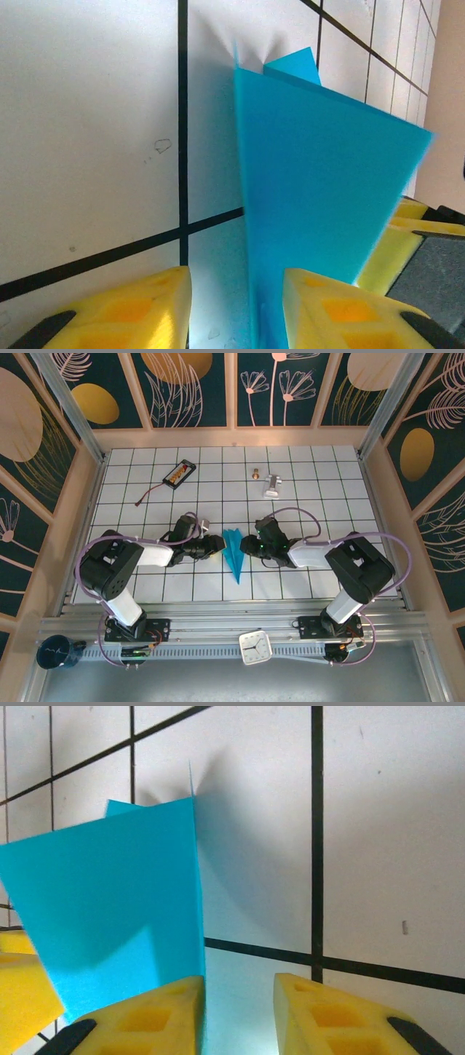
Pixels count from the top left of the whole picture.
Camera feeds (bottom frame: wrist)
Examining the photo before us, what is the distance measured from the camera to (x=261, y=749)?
10.5 cm

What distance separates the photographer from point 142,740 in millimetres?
146

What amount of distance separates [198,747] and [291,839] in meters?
0.061

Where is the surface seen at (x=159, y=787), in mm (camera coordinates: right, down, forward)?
(-35, -47, 138)

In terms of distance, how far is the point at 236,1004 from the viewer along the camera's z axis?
0.113 metres

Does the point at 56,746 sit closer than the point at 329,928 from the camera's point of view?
No

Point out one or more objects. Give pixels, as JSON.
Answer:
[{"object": "plane", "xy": [116, 895]}]

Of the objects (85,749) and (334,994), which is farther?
(85,749)

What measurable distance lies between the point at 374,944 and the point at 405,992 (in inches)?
0.58

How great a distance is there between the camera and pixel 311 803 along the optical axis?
0.308 feet

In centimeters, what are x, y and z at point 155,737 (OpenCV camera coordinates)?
(-3.8, -7.1, 13.9)

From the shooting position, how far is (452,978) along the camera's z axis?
2.86 inches

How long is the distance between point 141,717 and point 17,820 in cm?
18.3

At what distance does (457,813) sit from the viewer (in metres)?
0.071

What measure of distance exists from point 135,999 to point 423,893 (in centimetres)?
8.1

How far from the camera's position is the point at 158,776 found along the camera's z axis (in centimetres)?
13.9

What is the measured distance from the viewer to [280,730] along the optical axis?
3.92 inches

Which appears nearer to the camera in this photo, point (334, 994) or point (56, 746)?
point (334, 994)
